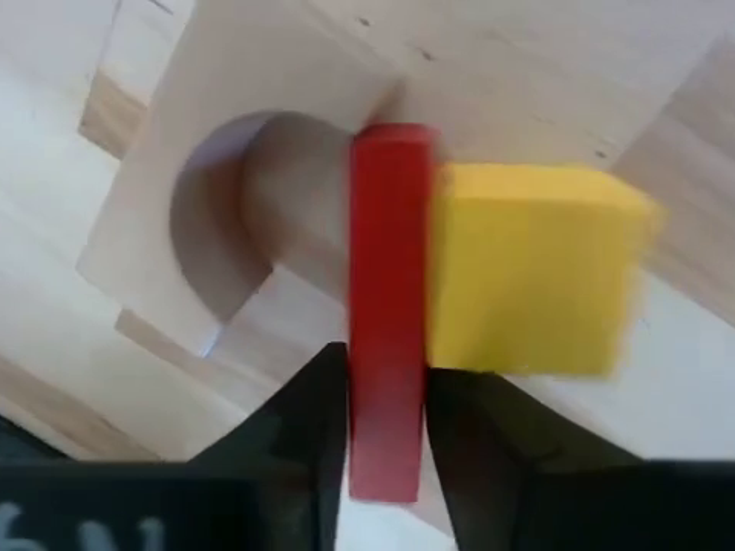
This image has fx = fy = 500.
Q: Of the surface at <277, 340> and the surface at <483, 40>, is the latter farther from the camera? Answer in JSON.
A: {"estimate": false}
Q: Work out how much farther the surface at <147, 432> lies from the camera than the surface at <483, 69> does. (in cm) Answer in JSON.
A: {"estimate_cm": 3.5}
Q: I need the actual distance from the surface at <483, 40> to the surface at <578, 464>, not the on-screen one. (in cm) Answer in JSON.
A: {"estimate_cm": 7.0}
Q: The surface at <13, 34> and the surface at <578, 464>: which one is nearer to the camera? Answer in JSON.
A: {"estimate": "surface at <578, 464>"}
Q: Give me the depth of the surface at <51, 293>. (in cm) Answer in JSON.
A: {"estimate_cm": 11.2}
